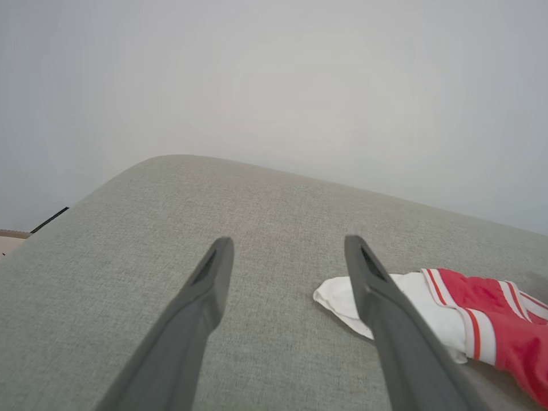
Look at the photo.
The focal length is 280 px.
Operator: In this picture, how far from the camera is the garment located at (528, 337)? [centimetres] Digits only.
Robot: 16.8
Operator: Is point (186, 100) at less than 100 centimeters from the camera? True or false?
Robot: true
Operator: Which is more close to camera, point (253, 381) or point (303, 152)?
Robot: point (253, 381)
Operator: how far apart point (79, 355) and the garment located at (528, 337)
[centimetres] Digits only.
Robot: 29.5
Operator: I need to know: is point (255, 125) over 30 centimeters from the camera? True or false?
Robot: true
